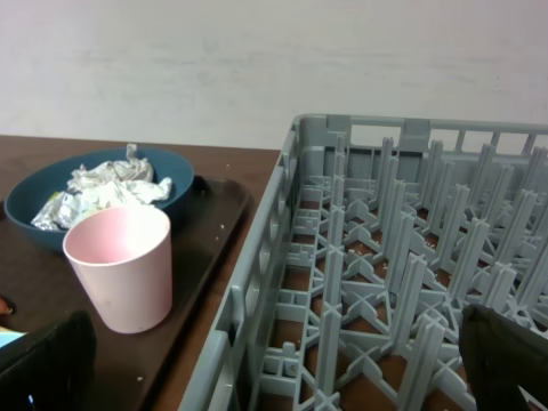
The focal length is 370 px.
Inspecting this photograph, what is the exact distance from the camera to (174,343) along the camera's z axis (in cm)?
28.9

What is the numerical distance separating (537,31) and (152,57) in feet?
1.782

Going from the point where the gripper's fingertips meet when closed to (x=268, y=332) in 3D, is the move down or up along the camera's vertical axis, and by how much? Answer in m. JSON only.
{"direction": "down", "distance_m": 0.059}

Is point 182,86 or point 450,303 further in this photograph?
point 182,86

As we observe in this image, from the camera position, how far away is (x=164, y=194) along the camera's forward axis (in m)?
0.451

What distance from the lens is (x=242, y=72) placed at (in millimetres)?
568

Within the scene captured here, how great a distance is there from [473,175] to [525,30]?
8.33 inches

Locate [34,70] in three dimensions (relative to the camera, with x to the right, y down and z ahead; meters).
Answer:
(-0.406, -0.229, 0.616)

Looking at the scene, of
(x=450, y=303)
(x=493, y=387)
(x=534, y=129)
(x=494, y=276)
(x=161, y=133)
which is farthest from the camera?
(x=161, y=133)

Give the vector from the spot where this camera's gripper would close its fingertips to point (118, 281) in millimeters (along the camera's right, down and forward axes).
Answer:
(-106, 18, 158)

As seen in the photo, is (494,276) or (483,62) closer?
(494,276)

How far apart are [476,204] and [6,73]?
76.1cm

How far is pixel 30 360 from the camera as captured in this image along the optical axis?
0.071 meters

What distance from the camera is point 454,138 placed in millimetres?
493

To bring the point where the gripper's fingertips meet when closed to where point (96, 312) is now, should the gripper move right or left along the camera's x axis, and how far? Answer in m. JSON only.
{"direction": "left", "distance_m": 0.150}

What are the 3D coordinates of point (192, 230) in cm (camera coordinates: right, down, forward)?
(-9.3, 2.8, 42.1)

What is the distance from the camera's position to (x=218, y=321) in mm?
185

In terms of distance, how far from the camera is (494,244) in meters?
0.386

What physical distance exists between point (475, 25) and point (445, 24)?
0.038 meters

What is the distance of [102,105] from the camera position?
631 mm

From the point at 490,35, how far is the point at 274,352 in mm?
496

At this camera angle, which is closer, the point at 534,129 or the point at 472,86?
the point at 534,129

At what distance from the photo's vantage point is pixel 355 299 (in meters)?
0.304

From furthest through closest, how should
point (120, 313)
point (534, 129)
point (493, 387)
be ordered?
point (534, 129), point (120, 313), point (493, 387)

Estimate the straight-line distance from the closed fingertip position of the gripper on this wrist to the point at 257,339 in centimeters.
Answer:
15.6

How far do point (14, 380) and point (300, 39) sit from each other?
1.787 feet

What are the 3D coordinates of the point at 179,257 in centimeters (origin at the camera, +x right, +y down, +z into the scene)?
(-9.7, 5.3, 37.8)
